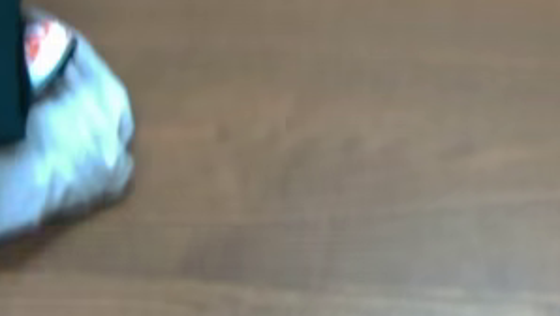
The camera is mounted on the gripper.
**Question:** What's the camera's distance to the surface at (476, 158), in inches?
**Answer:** 16.8 in

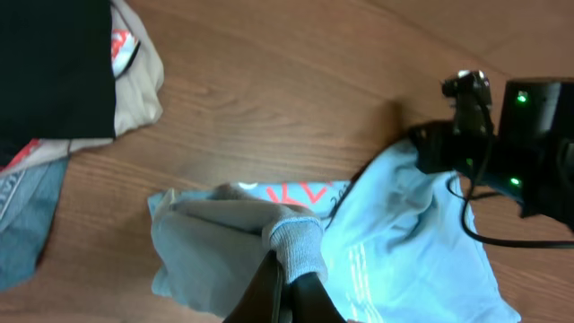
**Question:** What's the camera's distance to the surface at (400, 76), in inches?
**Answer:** 19.5 in

